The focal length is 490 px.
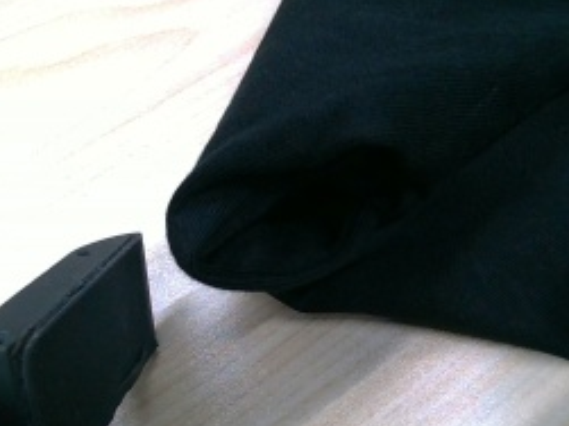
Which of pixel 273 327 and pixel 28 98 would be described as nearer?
pixel 273 327

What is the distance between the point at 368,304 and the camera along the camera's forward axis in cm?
8.9

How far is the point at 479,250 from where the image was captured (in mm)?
93

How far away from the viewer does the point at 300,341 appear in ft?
0.33

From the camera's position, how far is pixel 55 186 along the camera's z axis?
0.12 metres

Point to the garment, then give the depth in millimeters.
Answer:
[527, 132], 107 millimeters

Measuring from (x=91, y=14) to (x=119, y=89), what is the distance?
0.105ft

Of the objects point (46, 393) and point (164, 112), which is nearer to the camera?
point (46, 393)

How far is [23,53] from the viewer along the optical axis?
0.472ft

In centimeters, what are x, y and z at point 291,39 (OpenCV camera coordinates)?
(0.2, -3.7, 10.6)

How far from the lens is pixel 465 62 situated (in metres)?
0.10

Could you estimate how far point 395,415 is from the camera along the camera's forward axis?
91mm

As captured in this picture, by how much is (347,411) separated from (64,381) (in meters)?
0.05

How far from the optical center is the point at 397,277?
0.09 m

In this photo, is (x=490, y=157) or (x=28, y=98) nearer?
(x=490, y=157)

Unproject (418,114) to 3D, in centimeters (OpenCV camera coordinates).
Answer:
(2.6, -1.9, 9.3)

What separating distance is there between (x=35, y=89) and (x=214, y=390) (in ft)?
0.31

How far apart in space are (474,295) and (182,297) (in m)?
0.06
